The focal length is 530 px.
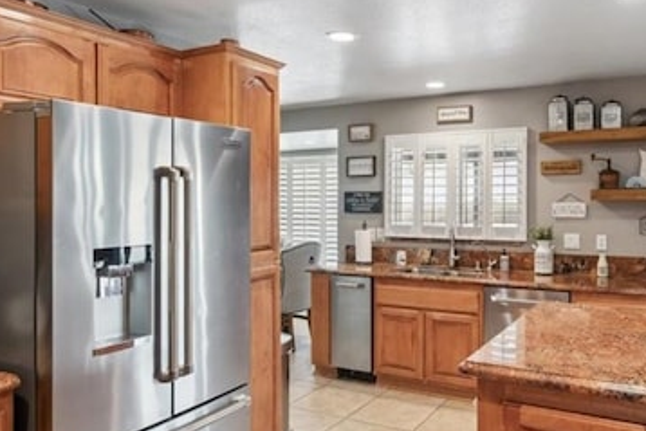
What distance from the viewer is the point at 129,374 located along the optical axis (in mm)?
2018

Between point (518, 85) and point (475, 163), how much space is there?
2.33 ft

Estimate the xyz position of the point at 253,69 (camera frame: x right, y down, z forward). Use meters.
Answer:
(-0.33, -0.73, 2.72)

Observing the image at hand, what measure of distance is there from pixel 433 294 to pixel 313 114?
2.30 m

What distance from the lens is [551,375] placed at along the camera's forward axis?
54.4 inches

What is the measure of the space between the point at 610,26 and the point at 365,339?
276 centimetres

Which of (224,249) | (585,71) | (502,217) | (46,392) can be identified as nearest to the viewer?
(46,392)

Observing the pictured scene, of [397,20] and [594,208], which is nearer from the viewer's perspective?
[397,20]

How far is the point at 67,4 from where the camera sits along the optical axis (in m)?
2.60

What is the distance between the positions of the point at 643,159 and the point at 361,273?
2248 millimetres

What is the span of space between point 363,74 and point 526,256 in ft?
6.28

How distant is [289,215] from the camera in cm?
669

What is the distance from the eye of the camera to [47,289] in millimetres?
1818

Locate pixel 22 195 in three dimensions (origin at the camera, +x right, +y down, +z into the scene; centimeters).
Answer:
(-96, -7, 188)

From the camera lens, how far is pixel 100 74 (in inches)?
94.7

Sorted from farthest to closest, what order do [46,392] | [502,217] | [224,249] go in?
[502,217] → [224,249] → [46,392]

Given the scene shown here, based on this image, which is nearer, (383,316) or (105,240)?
(105,240)

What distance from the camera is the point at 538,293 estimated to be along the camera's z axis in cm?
344

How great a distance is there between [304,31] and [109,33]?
97cm

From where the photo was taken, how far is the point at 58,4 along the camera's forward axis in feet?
8.45

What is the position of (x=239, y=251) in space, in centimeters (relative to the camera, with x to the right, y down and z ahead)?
(-36, 16, 244)

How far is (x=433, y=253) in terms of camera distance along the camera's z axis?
4.50 meters

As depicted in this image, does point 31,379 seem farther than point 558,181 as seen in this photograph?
No
